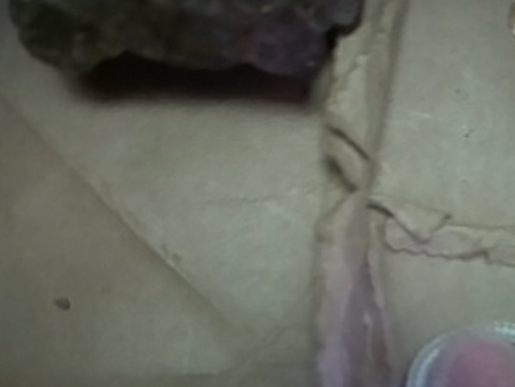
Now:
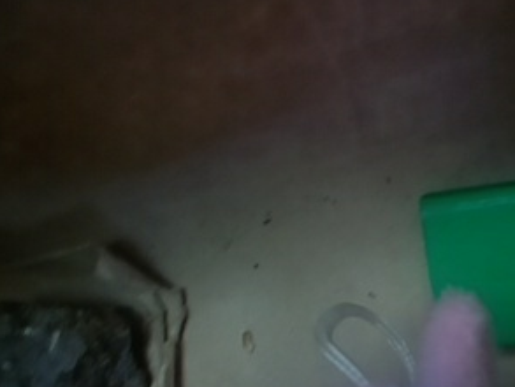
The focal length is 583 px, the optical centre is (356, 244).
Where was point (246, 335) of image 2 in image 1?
[510, 13]
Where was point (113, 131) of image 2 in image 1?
out of view
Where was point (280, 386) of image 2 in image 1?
out of view
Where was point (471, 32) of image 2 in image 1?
out of view
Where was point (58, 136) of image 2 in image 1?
out of view
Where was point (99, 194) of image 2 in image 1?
out of view
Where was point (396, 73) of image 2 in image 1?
out of view
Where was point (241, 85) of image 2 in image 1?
out of view
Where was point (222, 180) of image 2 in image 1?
out of view
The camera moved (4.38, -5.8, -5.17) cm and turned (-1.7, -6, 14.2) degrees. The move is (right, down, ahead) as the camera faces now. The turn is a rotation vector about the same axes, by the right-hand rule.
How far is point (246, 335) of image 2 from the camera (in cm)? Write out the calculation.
Match in image 1: (510, 13)
Lens distortion: small
Without the rotation = (510, 13) rotated by (1.7, 6, -14.2) degrees = (512, -54)
Disparity in y = -54 - 335 = -389 px
Pixels from centre = -54 - 244 = -298 px
Depth = (focal length * move down - pixels from centre * move ahead) / disparity = (583 * (-5.8) - (-298) * (-5.17)) / (-389) = (-3381.4 - 1540.66) / (-389) = -4922.06 / (-389) = 12.7 cm
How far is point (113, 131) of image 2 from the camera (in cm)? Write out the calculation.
Match in image 1: out of view, so can't triangulate
Estimated depth ~ 12.3 cm
